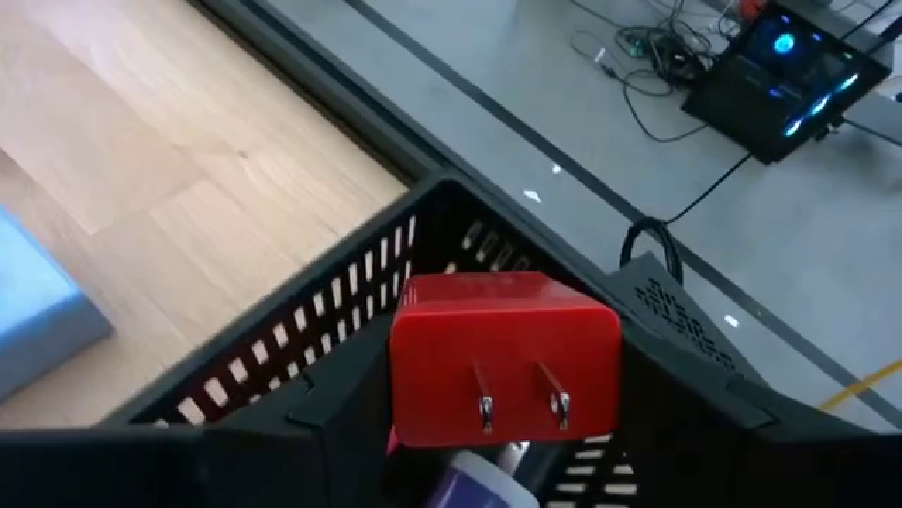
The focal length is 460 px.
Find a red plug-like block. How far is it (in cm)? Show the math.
Location: (505, 340)
Edges: (391, 361), (619, 354)
Apparent size = √((619 − 391)² + (361 − 354)²) = 228 px
True size ≈ 4.5 cm
Depth = focal length × true size ÷ apparent size = 460 × 4.5 ÷ 228 = 9.1 cm
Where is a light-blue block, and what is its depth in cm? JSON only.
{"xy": [54, 323], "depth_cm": 12.9}
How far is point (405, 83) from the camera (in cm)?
156.9
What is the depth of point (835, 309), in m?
1.581
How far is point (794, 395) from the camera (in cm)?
132.8
